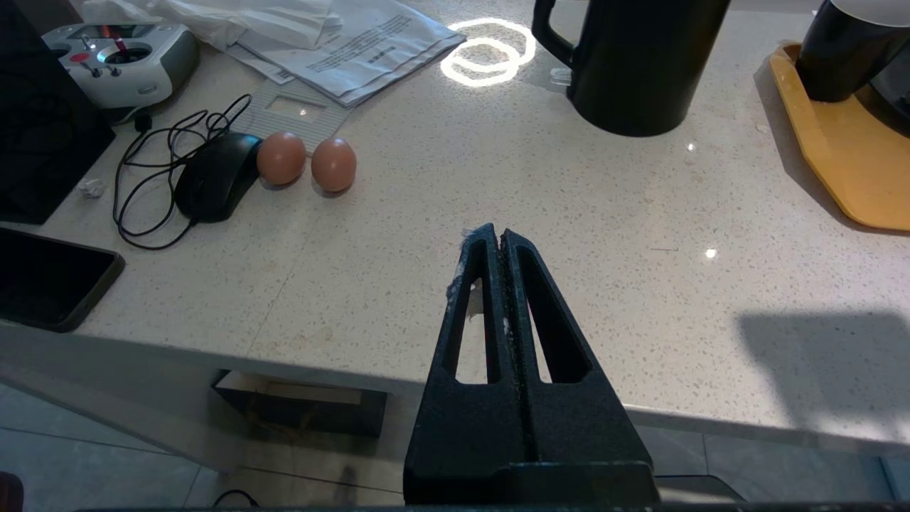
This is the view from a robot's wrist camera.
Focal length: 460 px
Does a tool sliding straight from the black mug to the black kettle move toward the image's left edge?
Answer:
yes
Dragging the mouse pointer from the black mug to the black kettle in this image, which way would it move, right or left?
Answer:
left
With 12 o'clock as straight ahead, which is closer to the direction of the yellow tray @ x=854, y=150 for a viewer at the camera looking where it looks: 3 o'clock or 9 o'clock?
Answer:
3 o'clock
